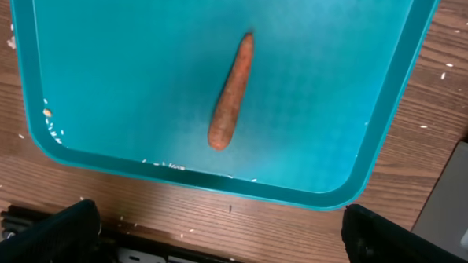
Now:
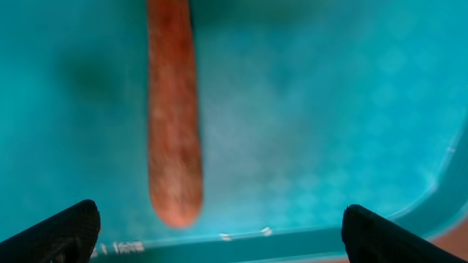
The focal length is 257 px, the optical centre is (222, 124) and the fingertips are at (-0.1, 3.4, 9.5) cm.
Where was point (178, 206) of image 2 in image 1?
[221, 135]
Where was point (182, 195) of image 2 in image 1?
[225, 129]
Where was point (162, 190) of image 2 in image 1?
[218, 124]
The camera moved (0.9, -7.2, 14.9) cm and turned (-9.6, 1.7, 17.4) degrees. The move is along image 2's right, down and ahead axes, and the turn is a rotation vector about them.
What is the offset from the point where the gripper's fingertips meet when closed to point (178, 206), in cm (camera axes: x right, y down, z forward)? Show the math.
In image 1: (221, 135)
Lens distortion: small
Corrected for the turn = (221, 135) rotated by (9.6, -1.7, -17.4) degrees = (210, 93)
Disparity in y = 93 - 206 = -113 px
Pixels from centre = 93 - 124 = -31 px
Depth = (focal length * move down - pixels from centre * move ahead) / disparity = (257 * (-7.2) - (-31) * 14.9) / (-113) = (-1850.4 - (-461.9)) / (-113) = -1388.5 / (-113) = 12.3 cm
Right of the camera = (x - centre x) * depth / focal length = (178 - 222) * 12.3 / 257 = -2.1 cm
Down from the camera = (y - centre y) * depth / focal length = (206 - 124) * 12.3 / 257 = 3.9 cm
From the fingertips = (right, down, depth) - fingertips = (-2.1, 3.9, 12.3) - (-0.1, 3.4, 9.5) = (-2.0, 0.5, 2.8) cm
Would the fingertips close on that exact spot? no
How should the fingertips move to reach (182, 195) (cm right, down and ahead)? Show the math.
In image 1: (225, 129)
Lens distortion: small
Corrected for the turn = (225, 129) rotated by (9.6, -1.7, -17.4) degrees = (212, 86)
Disparity in y = 86 - 195 = -109 px
Pixels from centre = 86 - 124 = -38 px
Depth = (focal length * move down - pixels from centre * move ahead) / disparity = (257 * (-7.2) - (-38) * 14.9) / (-109) = (-1850.4 - (-566.2)) / (-109) = -1284.2 / (-109) = 11.8 cm
Right of the camera = (x - centre x) * depth / focal length = (182 - 222) * 11.8 / 257 = -1.8 cm
Down from the camera = (y - centre y) * depth / focal length = (195 - 124) * 11.8 / 257 = 3.3 cm
From the fingertips = (right, down, depth) - fingertips = (-1.8, 3.3, 11.8) - (-0.1, 3.4, 9.5) = (-1.7, -0.1, 2.3) cm
Would the fingertips close on that exact spot? no
